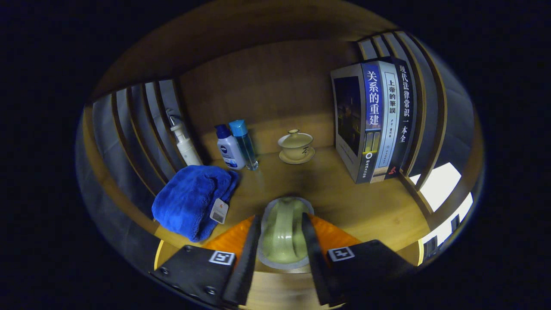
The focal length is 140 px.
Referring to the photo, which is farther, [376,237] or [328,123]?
[328,123]

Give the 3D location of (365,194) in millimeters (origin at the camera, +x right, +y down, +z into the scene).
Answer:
(165, 75, 226)

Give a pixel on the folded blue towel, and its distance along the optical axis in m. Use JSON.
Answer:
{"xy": [191, 206], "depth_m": 0.189}

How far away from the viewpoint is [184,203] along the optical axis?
0.658ft

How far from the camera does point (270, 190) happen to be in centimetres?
29.5

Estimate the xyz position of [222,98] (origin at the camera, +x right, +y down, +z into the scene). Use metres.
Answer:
(-0.166, -0.209, 0.353)

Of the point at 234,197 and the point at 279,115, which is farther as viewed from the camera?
the point at 279,115

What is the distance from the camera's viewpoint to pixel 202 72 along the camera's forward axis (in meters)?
0.30

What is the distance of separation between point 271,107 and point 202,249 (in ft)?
1.26

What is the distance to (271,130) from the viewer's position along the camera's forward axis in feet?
1.33

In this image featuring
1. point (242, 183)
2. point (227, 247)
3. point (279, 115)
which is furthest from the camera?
point (279, 115)

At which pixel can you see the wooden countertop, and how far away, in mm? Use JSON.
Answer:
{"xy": [344, 193], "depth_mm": 243}

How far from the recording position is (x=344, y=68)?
0.18m

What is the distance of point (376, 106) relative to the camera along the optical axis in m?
0.16

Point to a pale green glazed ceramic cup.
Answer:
(282,234)

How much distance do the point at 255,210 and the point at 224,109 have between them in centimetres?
33.2

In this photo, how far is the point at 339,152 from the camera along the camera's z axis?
36.0cm

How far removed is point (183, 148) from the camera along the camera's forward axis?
0.33 meters

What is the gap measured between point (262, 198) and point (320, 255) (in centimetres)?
22.2

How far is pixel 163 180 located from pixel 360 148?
0.45 m
